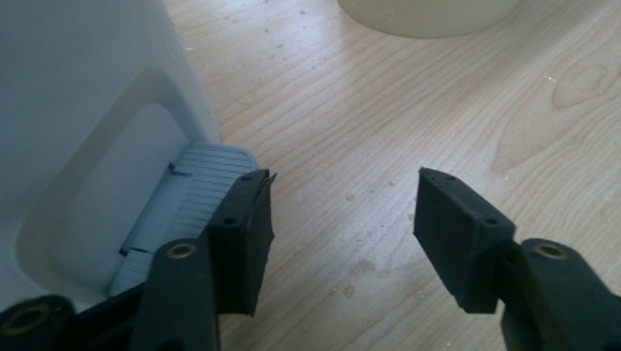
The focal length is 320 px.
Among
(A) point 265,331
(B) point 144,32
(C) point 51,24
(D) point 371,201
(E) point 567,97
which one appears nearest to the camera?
(C) point 51,24

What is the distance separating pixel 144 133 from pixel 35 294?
5.7cm

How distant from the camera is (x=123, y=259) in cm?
10.2

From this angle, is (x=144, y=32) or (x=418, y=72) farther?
(x=418, y=72)

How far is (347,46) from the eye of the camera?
213mm

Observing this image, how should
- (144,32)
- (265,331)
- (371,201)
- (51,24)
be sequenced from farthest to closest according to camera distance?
(371,201)
(265,331)
(144,32)
(51,24)

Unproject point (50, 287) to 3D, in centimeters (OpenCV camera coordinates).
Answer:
(-6.8, 2.9, 8.3)

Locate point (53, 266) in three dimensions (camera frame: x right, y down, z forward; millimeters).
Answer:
(-70, 25, 86)

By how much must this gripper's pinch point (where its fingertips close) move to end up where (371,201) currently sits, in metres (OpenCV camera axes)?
(0.018, 0.004, 0.033)

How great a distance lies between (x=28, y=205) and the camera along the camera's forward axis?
0.234ft

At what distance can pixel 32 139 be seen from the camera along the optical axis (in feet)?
0.231

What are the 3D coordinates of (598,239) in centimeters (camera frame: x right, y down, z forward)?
(11.8, 2.6, 12.9)

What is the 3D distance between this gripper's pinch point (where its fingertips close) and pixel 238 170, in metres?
0.039

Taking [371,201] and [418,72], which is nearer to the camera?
[371,201]

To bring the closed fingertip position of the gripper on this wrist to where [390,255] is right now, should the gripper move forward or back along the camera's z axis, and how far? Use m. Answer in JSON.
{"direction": "forward", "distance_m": 0.019}

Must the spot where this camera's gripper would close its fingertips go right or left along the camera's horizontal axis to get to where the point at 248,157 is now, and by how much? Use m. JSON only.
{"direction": "left", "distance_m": 0.034}

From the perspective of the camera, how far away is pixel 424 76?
0.625 ft

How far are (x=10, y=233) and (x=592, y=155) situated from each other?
0.713 ft

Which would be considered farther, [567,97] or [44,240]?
[567,97]

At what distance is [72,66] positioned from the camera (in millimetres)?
77

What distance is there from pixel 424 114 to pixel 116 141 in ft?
0.476

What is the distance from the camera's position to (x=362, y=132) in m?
0.170

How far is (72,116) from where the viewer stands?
0.259 ft

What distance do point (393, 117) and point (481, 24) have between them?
0.335ft

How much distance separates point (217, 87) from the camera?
0.654 feet

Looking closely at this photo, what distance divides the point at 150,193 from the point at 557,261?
127mm

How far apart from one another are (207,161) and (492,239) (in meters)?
0.110
